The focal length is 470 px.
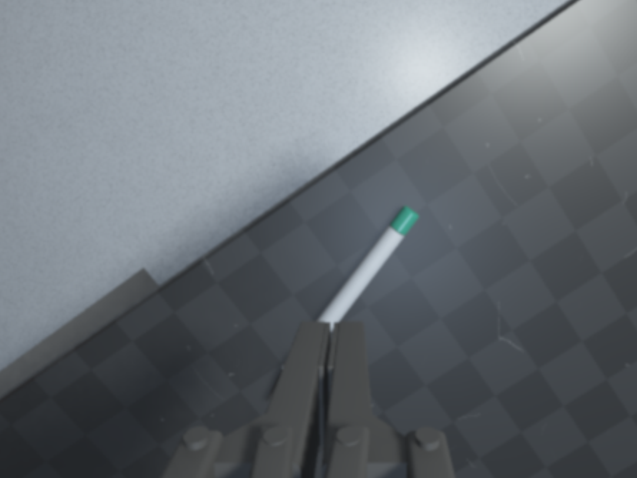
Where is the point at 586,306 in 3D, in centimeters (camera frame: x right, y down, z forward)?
(16.2, 4.1, 26.9)

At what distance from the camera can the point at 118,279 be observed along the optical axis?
3.684ft

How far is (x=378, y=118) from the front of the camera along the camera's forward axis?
0.981 meters

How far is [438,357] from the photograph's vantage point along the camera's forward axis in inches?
11.20

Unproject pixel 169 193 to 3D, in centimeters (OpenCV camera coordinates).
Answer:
(-32.2, -10.2, 106.1)

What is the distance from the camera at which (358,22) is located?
93.3 centimetres

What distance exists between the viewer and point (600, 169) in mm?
247

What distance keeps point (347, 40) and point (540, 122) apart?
0.787m

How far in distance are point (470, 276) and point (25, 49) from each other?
1.090m

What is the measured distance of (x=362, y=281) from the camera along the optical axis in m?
0.264

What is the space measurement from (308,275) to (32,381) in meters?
0.179

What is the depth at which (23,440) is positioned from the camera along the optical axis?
0.318 meters

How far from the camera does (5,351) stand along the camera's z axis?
119.0 centimetres

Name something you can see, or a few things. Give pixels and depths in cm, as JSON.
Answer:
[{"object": "pen", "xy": [367, 269], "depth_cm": 26.2}]
